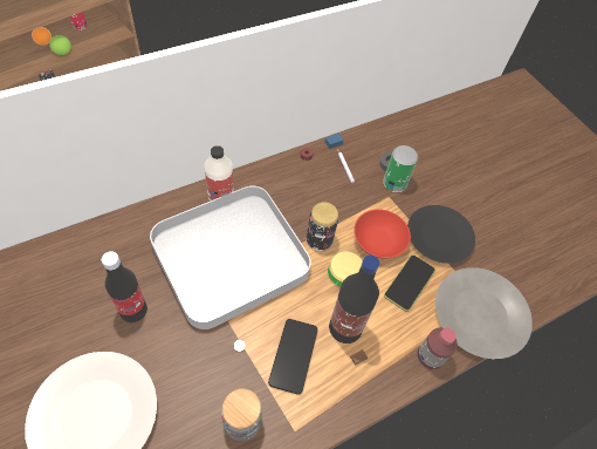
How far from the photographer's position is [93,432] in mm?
1011

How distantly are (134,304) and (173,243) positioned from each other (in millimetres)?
213

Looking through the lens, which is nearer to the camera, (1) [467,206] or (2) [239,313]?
(2) [239,313]

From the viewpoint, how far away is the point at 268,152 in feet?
5.04

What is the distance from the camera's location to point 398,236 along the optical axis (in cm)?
129.7

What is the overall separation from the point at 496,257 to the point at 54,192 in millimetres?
1100

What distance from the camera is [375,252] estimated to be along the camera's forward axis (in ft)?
4.18

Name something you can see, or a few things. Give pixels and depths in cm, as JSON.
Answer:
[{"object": "bottle", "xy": [355, 303], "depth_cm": 98.6}, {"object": "bowl", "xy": [382, 233], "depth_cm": 130.7}, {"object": "can", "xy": [343, 266], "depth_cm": 121.2}]

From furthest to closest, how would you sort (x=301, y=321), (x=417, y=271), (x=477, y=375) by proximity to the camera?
(x=477, y=375), (x=417, y=271), (x=301, y=321)

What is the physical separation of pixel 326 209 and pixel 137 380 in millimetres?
540

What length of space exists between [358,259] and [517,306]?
1.273ft

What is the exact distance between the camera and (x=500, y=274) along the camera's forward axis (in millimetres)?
1274

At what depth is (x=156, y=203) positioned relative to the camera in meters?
1.31

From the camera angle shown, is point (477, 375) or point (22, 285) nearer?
point (22, 285)

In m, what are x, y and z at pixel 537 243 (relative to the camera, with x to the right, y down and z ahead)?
(0.620, 0.048, 1.334)

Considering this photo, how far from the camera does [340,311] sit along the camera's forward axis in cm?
104.6

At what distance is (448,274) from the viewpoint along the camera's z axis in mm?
1236

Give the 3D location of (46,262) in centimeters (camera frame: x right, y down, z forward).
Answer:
(-58.1, 8.6, 120.3)
